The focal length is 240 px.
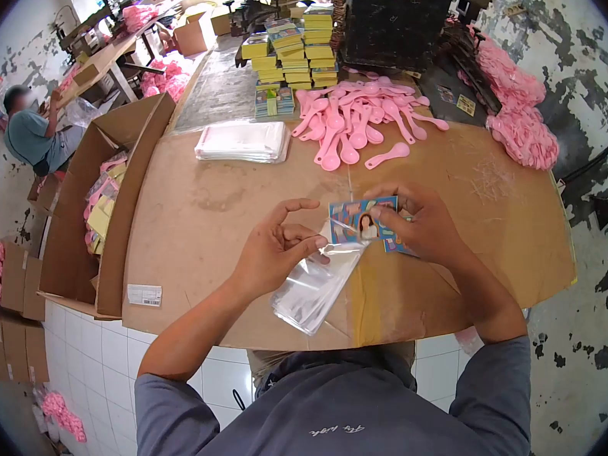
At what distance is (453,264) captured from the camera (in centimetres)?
25.3

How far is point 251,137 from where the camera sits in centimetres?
43.6

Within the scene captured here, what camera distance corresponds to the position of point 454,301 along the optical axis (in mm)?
351

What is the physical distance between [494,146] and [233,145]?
66.3 centimetres

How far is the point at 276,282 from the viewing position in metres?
0.294

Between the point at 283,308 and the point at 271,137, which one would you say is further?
the point at 271,137

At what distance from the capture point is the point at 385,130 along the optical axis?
1.544 feet

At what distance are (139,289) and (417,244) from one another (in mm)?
477

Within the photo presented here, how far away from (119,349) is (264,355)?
1.346 metres

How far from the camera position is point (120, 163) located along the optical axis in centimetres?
59.3

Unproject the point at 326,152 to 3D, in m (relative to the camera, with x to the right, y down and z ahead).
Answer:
(0.044, -0.144, 0.438)

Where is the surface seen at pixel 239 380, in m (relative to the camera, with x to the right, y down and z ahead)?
(-0.293, 0.694, 0.886)

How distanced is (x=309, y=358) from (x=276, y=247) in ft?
1.006

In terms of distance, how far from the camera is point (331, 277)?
0.367 metres

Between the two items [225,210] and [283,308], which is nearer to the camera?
[283,308]

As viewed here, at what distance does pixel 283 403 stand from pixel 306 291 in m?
0.189

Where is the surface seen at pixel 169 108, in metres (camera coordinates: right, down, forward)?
(-0.378, -0.334, 0.527)

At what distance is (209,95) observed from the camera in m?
0.552

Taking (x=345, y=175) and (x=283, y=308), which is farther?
(x=345, y=175)

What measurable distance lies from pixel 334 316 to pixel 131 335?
1.512 metres

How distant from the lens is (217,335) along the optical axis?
0.314 meters
